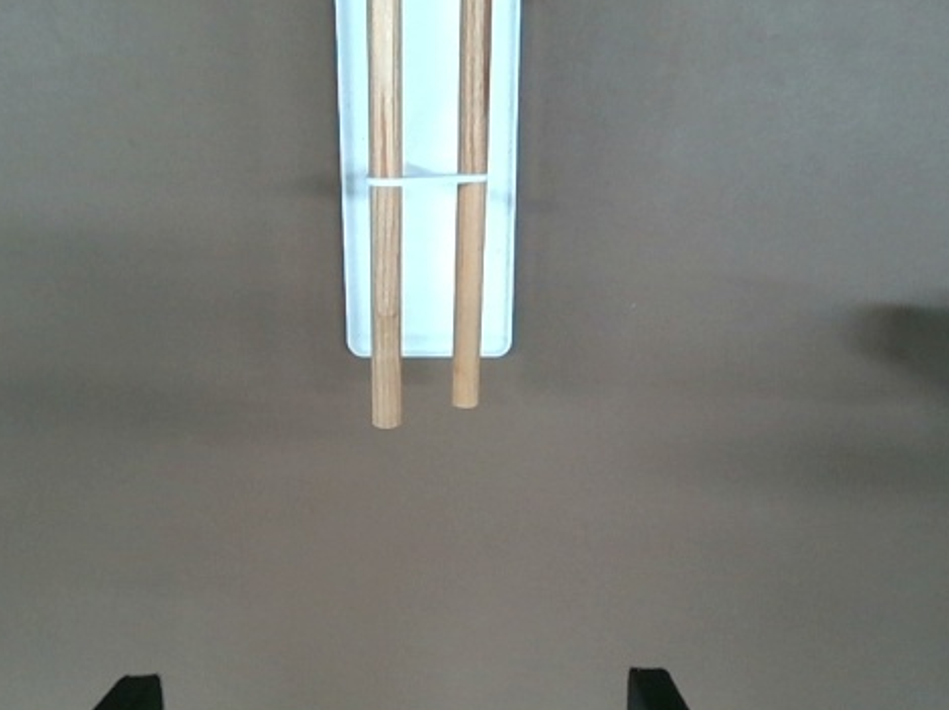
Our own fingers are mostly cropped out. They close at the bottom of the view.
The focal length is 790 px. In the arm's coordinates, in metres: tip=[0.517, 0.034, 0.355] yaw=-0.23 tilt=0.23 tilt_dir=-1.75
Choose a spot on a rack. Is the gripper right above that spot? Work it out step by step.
Rack: pixel (425, 158)
Going straight down, the gripper lands at: (425, 321)
Offset right in the picture ≈ 0.002 m
Offset up in the picture ≈ 0.095 m
Picture right, in the arm's axes = (cos(yaw), sin(yaw)) = (cos(-0.23), sin(-0.23)) = (0.974, -0.228)
Picture up, in the arm's axes = (-sin(yaw), cos(yaw)) = (0.228, 0.974)
Move = offset right * picture right + offset up * picture up = 0.002 * (0.974, -0.228) + 0.095 * (0.228, 0.974) = (0.024, 0.092) m
Goal = tip + move = (0.517, 0.034) + (0.024, 0.092) = (0.541, 0.126) m
Distance to move = sqrt(0.024^2 + 0.092^2) = 0.095 m
Lined up (within 0.02 m)? 0.095 >= 0.02, so no
